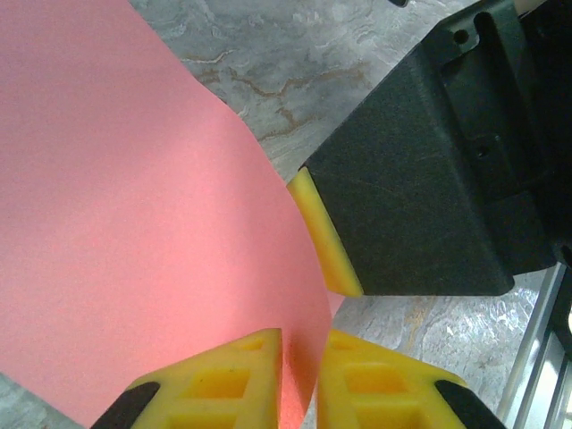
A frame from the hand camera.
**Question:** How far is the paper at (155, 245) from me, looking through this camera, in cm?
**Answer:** 11.1

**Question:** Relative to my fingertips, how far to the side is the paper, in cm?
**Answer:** 4.4 left

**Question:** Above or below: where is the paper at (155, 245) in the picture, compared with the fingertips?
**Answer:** above

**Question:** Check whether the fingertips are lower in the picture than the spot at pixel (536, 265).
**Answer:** yes

